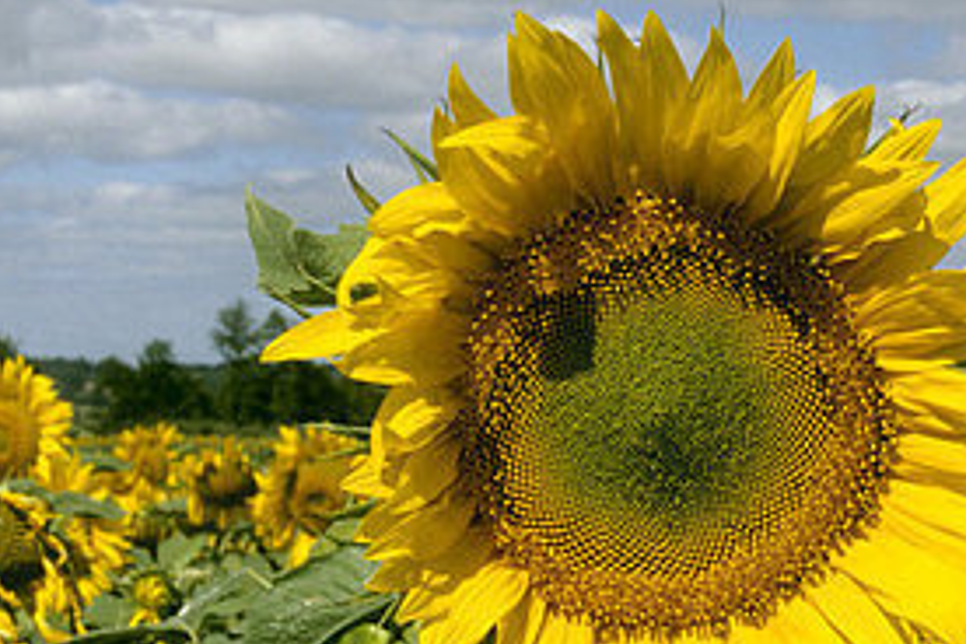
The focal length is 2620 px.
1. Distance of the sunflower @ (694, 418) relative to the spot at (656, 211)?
7.1 cm
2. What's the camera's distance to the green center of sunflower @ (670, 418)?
88.4 cm
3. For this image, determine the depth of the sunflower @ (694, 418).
88.4 cm
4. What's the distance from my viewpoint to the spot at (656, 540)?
88.5 cm
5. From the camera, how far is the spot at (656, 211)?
88.4 cm
